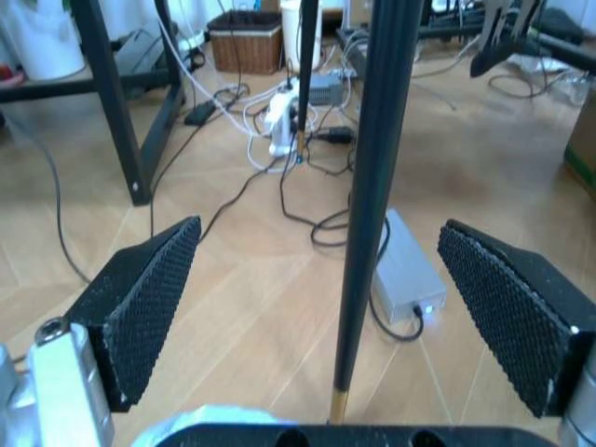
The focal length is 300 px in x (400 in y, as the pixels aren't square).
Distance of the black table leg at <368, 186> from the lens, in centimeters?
The black table leg at <368, 186> sits about 34.2 centimeters away.

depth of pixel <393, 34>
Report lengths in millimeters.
Pixel <393, 34> sits about 282 millimeters away.

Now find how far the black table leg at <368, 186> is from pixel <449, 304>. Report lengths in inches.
Around 19.4 inches.

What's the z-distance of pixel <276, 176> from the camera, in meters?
Looks like 1.099 meters.

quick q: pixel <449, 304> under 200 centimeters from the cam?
Yes.

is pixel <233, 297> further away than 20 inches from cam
Yes.

